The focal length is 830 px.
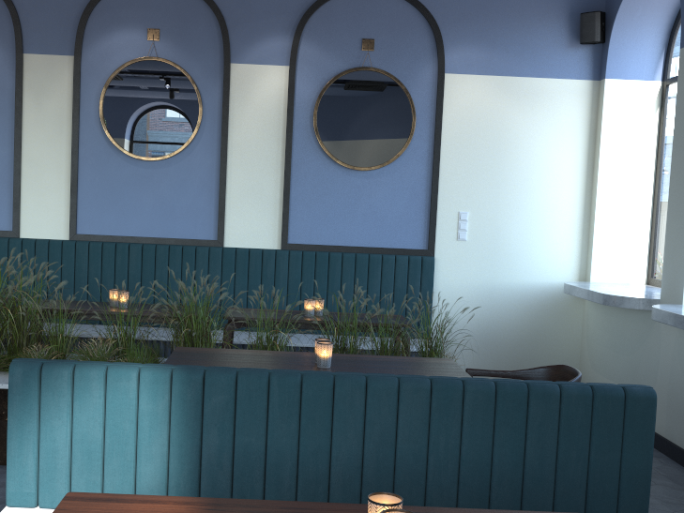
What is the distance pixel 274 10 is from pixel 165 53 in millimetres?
970

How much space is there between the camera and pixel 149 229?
6926 mm

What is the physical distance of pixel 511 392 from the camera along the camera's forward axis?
2.85m

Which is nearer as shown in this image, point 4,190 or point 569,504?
point 569,504

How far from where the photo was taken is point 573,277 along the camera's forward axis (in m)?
7.21

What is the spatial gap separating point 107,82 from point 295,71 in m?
1.56

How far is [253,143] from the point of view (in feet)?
22.8

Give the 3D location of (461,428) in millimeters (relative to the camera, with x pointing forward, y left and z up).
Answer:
(2845, -403, -583)

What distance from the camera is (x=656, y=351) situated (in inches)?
230

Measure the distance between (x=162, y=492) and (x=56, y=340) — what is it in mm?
2310

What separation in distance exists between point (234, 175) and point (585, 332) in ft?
10.6

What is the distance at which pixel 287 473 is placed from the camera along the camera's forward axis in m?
2.81

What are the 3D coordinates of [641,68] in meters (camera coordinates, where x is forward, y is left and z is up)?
(7.03, -2.45, 1.54)

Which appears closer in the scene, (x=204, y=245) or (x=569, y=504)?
(x=569, y=504)

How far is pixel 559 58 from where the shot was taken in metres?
7.09

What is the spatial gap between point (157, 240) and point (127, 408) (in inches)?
169

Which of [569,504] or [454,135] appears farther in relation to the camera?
[454,135]

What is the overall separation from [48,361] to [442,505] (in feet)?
4.70

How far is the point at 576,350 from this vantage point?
7252 mm

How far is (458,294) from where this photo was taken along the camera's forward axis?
7148 mm

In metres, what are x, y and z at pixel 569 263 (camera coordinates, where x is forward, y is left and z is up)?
(7.20, -1.92, -0.06)
